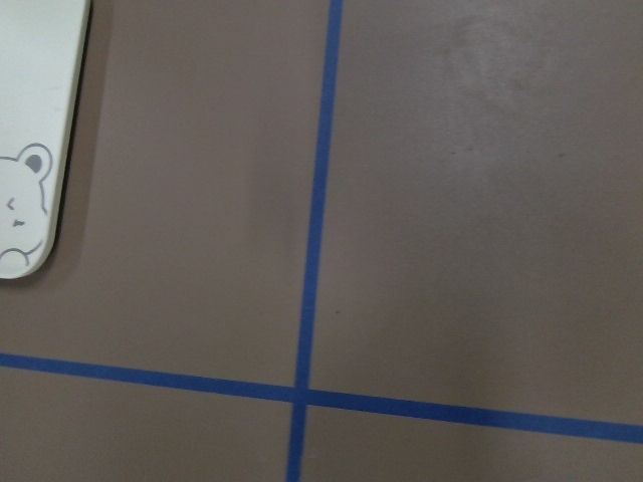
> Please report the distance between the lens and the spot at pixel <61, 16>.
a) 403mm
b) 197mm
a) 403mm
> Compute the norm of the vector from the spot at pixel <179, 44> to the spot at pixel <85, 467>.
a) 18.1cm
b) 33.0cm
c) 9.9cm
b) 33.0cm
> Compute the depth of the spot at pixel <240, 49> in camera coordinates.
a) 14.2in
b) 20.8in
a) 14.2in
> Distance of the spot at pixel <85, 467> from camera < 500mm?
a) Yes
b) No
a) Yes
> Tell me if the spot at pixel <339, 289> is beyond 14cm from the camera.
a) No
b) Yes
b) Yes
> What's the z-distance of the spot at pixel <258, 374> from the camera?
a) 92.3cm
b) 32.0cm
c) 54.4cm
b) 32.0cm
